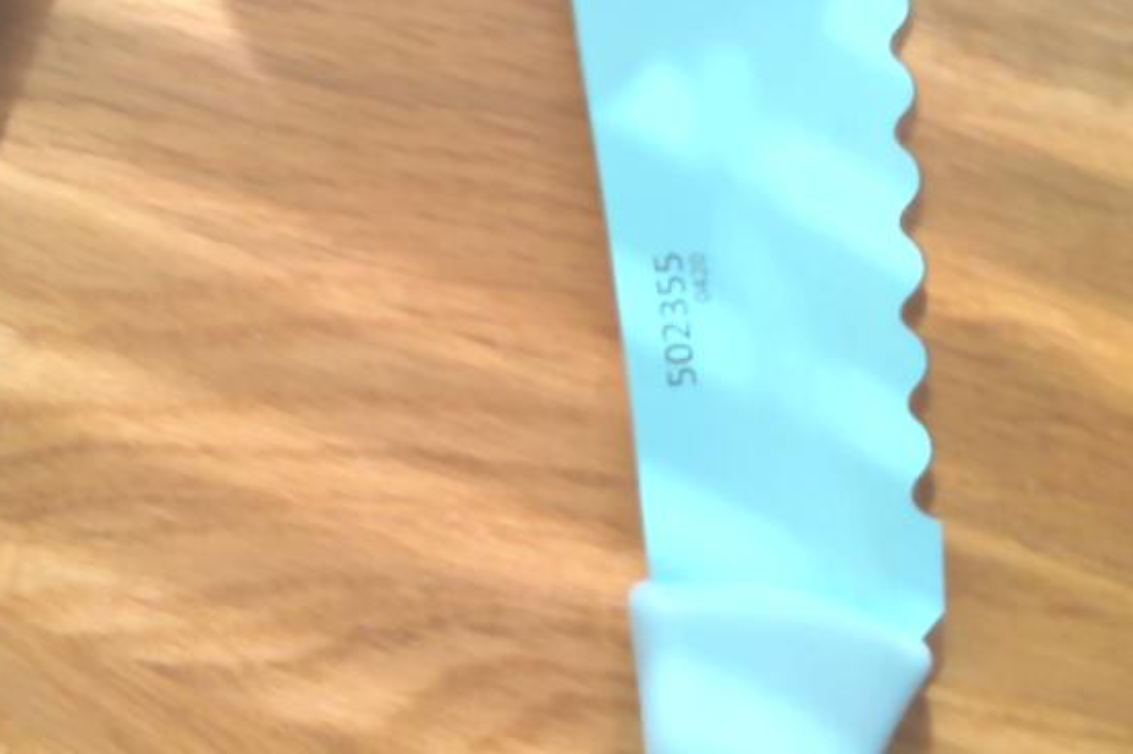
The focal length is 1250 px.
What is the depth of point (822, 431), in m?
0.14
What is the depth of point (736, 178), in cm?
14.0
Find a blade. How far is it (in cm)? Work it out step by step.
Location: (742, 219)
Edge pixels: (607, 219), (916, 185)
Size in pixels = sqrt((916 - 607)^2 + (219 - 185)^2) = 311 px
True size: about 3.5 cm
Depth = focal length * true size / size in pixels = 1250 * 3.5 / 311 = 14.1 cm
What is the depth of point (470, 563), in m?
0.14
